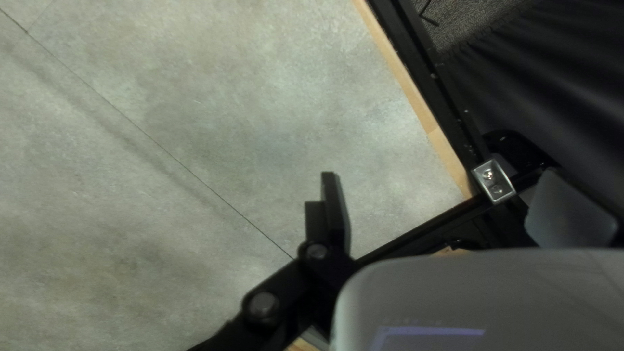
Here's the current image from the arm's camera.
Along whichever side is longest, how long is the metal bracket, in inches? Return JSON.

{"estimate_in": 1.3}

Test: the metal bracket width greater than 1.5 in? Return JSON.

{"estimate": false}

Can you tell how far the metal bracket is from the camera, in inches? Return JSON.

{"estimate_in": 11.1}

